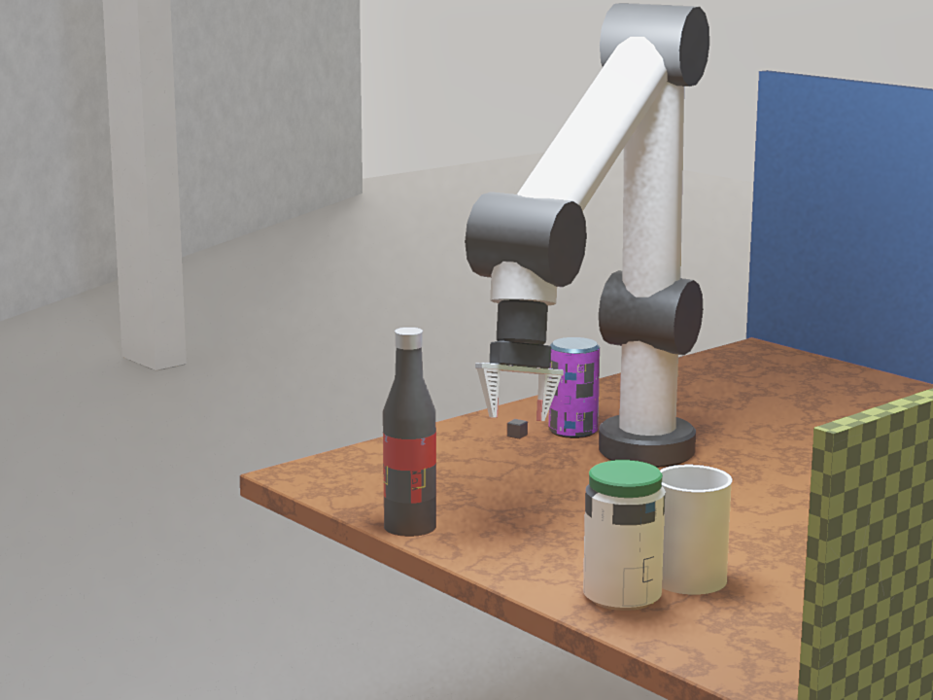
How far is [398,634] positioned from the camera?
10.103 feet

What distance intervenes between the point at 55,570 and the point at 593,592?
1.874 m

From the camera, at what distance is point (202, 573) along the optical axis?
10.969 ft

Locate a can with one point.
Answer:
[575,388]

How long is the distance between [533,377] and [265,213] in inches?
86.24

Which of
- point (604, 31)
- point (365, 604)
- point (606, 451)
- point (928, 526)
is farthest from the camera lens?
point (365, 604)

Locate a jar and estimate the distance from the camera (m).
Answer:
(624, 535), 1.707 m

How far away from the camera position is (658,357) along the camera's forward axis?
6.993 feet

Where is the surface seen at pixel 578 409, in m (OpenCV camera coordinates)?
(0.147, 0.078, 2.241)

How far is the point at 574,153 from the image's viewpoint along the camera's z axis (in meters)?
1.907

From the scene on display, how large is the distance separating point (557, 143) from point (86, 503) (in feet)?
6.843

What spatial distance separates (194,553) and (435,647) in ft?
2.127

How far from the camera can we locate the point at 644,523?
170.7cm

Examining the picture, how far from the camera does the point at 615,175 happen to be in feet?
25.018

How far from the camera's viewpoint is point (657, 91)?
2.003 metres

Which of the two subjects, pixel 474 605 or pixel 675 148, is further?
pixel 675 148

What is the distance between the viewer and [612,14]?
2.034 m

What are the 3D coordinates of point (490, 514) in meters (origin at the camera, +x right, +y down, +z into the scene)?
(0.028, 0.191, 1.990)

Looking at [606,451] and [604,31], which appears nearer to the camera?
[604,31]
